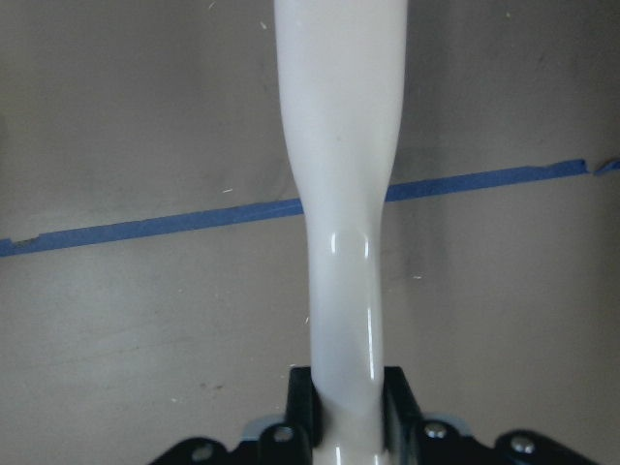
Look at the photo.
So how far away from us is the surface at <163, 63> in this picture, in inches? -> Estimated at 9.4 inches.
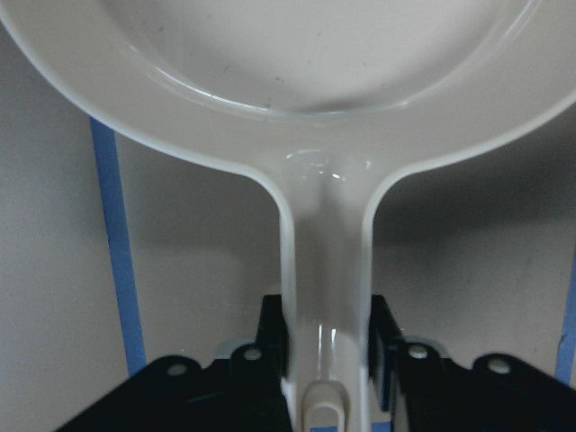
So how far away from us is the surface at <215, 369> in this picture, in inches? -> Estimated at 4.1 inches.
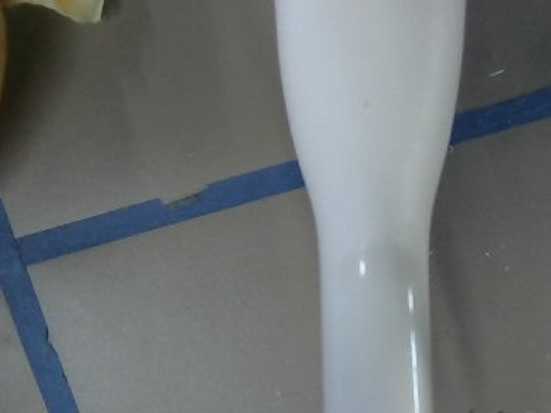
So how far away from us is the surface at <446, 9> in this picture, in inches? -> Estimated at 5.4 inches.
